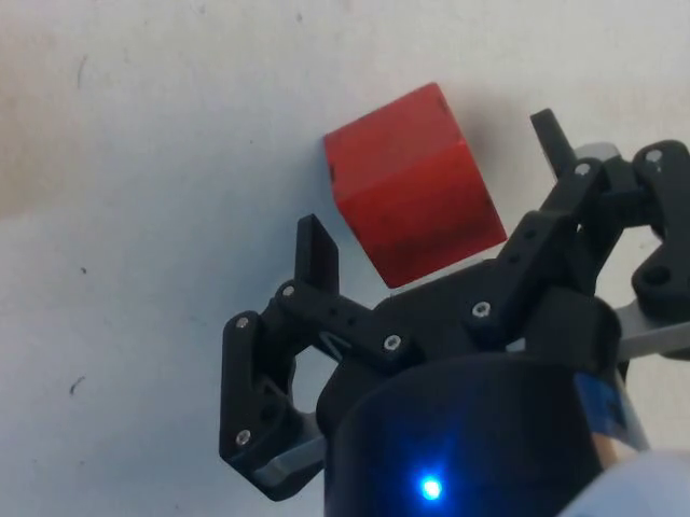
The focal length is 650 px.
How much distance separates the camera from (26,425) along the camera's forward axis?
0.36 metres

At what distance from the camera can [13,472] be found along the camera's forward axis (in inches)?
15.15

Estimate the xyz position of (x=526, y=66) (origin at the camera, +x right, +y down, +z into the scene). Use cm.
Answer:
(7.0, -7.9, 25.7)

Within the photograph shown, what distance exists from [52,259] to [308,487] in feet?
0.74

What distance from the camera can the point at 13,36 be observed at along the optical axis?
0.753 ft

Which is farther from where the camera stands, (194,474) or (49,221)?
(194,474)

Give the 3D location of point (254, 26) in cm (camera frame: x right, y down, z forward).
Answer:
(-3.3, -8.7, 23.6)

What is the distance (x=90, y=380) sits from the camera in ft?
1.12

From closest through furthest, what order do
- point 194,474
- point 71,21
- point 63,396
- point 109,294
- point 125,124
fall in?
point 71,21, point 125,124, point 109,294, point 63,396, point 194,474

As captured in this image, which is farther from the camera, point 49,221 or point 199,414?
point 199,414

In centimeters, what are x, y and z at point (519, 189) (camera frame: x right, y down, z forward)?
(7.7, -3.6, 29.3)

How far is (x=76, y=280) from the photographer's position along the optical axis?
30.0cm

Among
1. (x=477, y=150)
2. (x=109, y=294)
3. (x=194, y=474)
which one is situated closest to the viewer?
(x=477, y=150)

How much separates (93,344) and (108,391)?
3.6 centimetres

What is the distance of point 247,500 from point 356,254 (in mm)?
211

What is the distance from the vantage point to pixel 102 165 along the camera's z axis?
0.868 feet

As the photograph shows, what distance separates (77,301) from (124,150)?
8.6 centimetres

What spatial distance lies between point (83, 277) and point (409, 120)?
164mm

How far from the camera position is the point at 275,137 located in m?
0.26

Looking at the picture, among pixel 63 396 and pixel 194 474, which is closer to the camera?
pixel 63 396

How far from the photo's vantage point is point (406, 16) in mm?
239

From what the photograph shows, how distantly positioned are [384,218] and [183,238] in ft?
0.34

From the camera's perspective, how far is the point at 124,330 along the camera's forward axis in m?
0.32
